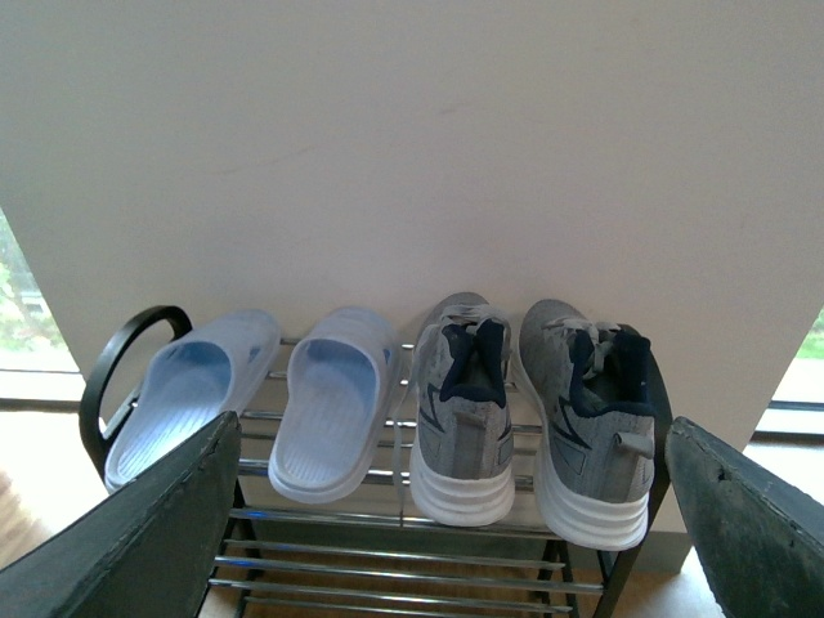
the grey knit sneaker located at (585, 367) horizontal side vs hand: right
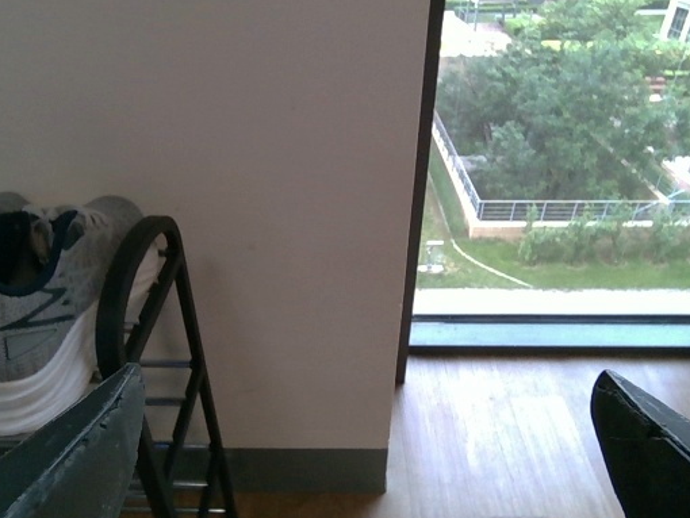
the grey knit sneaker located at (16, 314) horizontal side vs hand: left
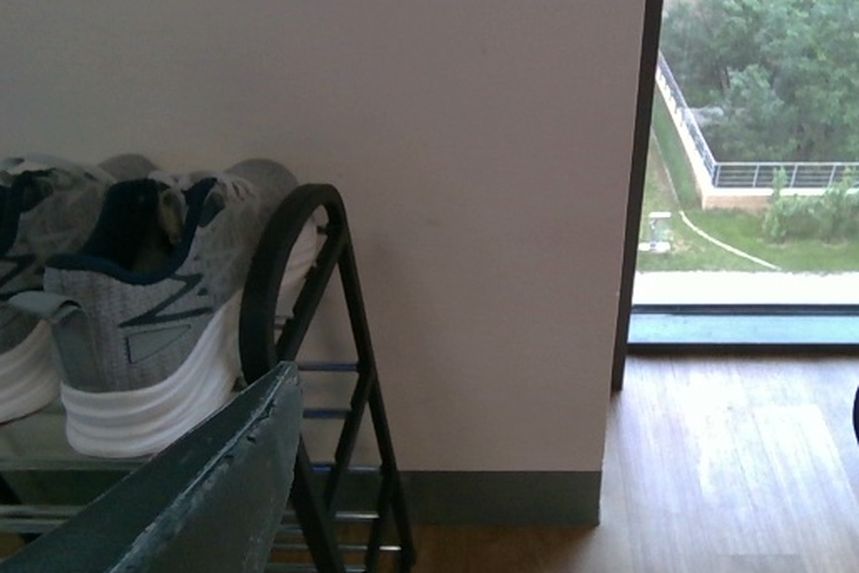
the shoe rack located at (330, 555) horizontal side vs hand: left
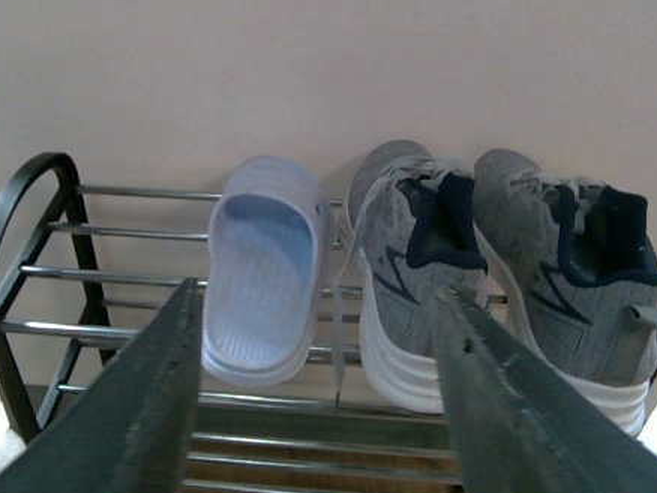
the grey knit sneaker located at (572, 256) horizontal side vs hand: right
